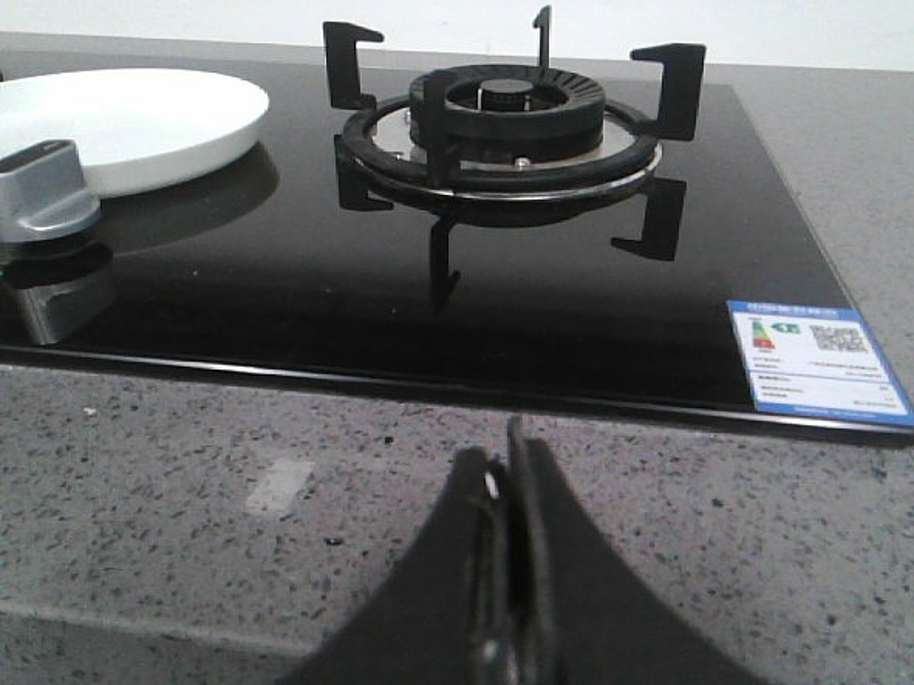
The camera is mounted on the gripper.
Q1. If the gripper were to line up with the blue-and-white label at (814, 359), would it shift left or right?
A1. Pretty sure it's right.

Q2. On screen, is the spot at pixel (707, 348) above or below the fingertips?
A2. In the picture, the spot at pixel (707, 348) is above the fingertips.

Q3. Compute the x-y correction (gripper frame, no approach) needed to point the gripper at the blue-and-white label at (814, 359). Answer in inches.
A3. It's 4.0 inches to the right and 1.5 inches down in the gripper's frame.

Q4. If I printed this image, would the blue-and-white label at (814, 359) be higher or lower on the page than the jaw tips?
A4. The blue-and-white label at (814, 359) is higher in the image.

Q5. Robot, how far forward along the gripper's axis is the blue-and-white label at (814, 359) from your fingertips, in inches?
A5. It's 5.2 inches.

